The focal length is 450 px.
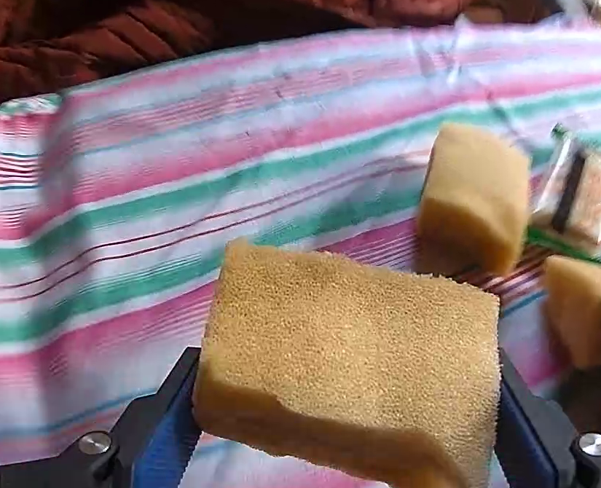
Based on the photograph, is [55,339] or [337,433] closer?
[337,433]

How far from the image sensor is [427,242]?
228 mm

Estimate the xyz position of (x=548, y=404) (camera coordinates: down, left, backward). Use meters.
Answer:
(0.034, -0.051, -0.078)

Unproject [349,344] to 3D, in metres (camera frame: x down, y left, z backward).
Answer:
(0.022, -0.010, -0.095)

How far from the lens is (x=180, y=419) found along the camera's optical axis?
0.09 meters

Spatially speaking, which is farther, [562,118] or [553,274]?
[562,118]

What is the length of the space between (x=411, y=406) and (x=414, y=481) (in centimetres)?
1.9

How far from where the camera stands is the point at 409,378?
0.09 m

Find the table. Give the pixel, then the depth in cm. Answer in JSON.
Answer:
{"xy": [135, 191], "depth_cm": 23.6}

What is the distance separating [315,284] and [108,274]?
0.14 metres

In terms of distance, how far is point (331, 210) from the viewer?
9.30 inches

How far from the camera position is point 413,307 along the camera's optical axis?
103 millimetres

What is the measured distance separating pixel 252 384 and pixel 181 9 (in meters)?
0.38

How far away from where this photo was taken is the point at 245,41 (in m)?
0.38

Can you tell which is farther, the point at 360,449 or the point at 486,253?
the point at 486,253

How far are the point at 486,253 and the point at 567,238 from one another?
5.8 cm

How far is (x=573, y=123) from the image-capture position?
0.983 ft

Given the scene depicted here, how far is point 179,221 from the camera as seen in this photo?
22.7 centimetres
